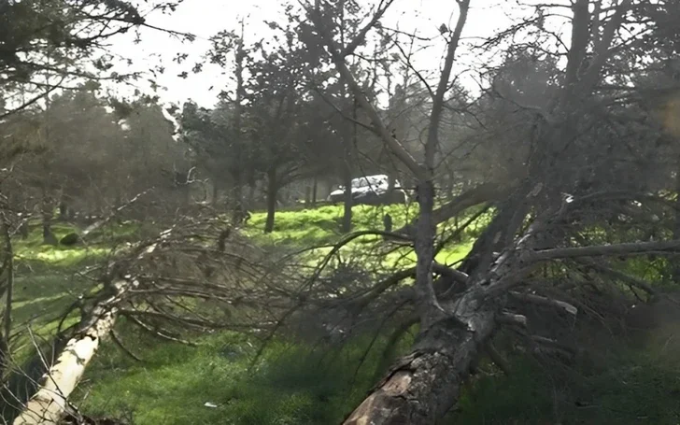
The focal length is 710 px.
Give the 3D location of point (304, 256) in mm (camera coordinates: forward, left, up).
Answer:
(8875, 451, -551)

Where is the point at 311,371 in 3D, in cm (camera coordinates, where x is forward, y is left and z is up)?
(716, 29, -161)

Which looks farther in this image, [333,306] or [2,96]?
[2,96]

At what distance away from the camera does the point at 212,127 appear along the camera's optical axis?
21266mm

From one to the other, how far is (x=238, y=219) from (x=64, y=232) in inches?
632

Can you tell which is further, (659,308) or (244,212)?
(244,212)

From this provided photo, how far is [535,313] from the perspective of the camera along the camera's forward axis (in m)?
6.82

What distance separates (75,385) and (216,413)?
4.19 ft

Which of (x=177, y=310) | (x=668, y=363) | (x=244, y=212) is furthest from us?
(x=244, y=212)

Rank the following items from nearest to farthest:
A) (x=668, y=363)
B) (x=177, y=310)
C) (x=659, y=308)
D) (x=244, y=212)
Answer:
1. (x=668, y=363)
2. (x=659, y=308)
3. (x=177, y=310)
4. (x=244, y=212)

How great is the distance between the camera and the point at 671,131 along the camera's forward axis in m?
7.49

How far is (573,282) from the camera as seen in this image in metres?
7.02

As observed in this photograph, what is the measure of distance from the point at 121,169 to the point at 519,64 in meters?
13.9

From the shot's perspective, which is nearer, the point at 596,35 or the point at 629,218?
the point at 629,218

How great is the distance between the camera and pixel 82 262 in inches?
616

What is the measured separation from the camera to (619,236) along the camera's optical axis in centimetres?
767

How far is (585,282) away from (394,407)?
12.2 ft

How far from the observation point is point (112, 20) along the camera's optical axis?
1083 centimetres

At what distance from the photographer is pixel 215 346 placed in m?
8.66

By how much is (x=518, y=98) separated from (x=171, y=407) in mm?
6494

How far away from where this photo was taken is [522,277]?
6.41m

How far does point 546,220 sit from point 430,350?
236 cm

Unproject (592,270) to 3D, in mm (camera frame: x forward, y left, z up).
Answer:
(7262, -2595, -595)
